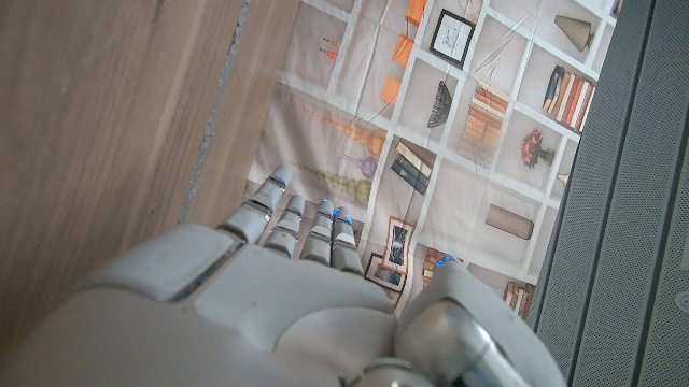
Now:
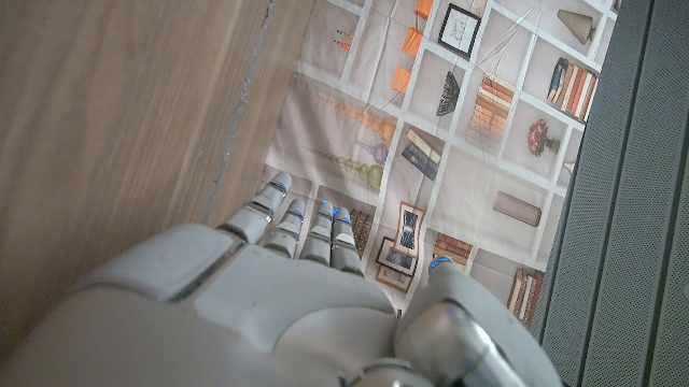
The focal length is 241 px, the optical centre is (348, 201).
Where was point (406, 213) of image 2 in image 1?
[395, 228]
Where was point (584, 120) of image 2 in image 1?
[579, 131]
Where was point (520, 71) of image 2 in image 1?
[515, 80]
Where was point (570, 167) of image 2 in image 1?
[564, 178]
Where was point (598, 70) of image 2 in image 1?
[595, 78]
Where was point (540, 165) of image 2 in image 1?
[534, 177]
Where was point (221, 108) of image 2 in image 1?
[178, 150]
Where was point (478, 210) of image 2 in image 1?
[469, 224]
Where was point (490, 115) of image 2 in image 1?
[483, 126]
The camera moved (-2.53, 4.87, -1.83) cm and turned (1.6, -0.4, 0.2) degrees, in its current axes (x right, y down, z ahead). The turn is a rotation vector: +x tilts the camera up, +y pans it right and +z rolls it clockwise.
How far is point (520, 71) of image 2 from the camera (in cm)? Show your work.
Match in image 1: (515, 80)
Lens distortion: small, but non-square pixels can throw off triangulation
Estimated depth: about 64.4 cm
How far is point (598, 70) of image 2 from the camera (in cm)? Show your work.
Match in image 1: (595, 78)
Lens distortion: small, but non-square pixels can throw off triangulation
Estimated depth: about 69.1 cm
